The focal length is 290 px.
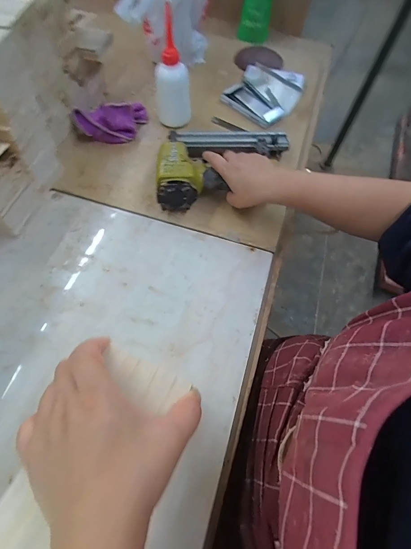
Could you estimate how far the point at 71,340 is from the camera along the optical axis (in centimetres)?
35.9

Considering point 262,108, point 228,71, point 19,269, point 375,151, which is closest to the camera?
point 19,269

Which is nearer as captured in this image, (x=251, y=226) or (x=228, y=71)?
(x=251, y=226)

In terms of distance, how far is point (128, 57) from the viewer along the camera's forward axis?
0.716m

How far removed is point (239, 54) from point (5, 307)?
741 millimetres

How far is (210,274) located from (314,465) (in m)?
0.273

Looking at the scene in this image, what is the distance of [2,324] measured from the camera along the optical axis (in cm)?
35.8

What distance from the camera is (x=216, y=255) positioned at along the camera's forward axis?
42.7 centimetres

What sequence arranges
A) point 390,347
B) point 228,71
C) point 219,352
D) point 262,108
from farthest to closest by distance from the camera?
point 228,71, point 262,108, point 219,352, point 390,347

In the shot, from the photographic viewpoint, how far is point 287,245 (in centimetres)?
114.1

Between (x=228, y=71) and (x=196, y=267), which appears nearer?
(x=196, y=267)

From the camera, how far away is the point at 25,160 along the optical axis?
1.343 ft

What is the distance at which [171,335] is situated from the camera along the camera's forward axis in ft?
1.198

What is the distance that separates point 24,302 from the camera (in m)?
0.373

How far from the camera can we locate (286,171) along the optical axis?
0.384 m

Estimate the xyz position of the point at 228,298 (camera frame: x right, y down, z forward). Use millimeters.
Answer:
(32, 34, 394)

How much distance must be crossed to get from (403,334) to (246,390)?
0.197 meters

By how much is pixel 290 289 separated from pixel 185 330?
84.9 cm

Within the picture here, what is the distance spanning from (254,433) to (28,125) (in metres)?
0.502

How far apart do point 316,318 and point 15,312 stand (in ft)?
3.262

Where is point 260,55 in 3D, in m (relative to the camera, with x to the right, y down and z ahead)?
(0.136, -0.542, 0.708)

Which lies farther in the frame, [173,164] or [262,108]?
[262,108]

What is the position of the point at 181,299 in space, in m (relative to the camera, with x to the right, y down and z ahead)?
(-0.032, 0.035, 0.390)
